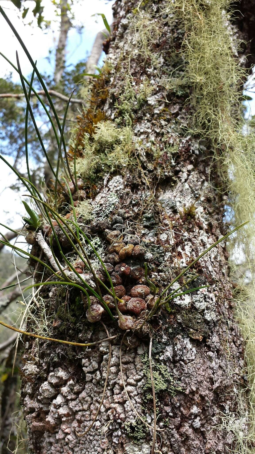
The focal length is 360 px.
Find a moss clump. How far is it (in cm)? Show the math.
Pixel: (105, 149)
Edges: (77, 175), (129, 128)
Span in pixels = sqrt((129 - 77)**2 + (175 - 128)**2) = 70 px
True span ~ 6.6 cm
Depth = focal length * true span / span in pixels = 360 * 6.6 / 70 = 33.9 cm
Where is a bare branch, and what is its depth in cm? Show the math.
Pixel: (96, 51)
Edges: (86, 77), (111, 25)
Span in pixels = sqrt((111 - 86)**2 + (77 - 25)**2) = 58 px
True span ~ 13.0 cm
Depth = focal length * true span / span in pixels = 360 * 13.0 / 58 = 80.7 cm
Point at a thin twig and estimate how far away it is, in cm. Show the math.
Pixel: (104, 386)
Edges: (87, 433), (104, 324)
Span in pixels = sqrt((104 - 87)**2 + (433 - 324)**2) = 110 px
True span ~ 7.9 cm
Depth = focal length * true span / span in pixels = 360 * 7.9 / 110 = 25.9 cm
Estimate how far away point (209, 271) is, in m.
0.30
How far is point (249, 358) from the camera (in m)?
0.30
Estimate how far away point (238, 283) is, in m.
0.33
